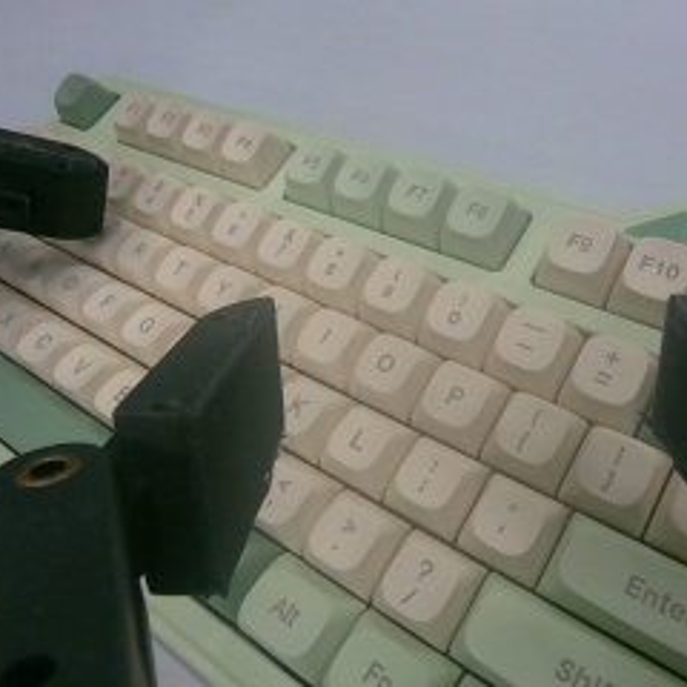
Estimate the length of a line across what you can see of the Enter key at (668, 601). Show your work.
Real size ~ 1.6 cm
Opposite edges: (644, 650), (685, 568)
Size in the image = sqrt((685 - 644)**2 + (650 - 568)**2) = 92 px
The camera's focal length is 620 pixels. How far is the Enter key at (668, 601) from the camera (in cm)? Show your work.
Depth = focal length * real size / size in the image = 620 * 1.6 / 92 = 10.8 cm
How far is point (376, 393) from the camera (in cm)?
14.6
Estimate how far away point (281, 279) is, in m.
0.172
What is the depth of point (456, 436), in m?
0.137
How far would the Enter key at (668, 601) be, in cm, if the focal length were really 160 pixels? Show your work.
Depth = focal length * real size / size in the image = 160 * 1.6 / 92 = 2.8 cm
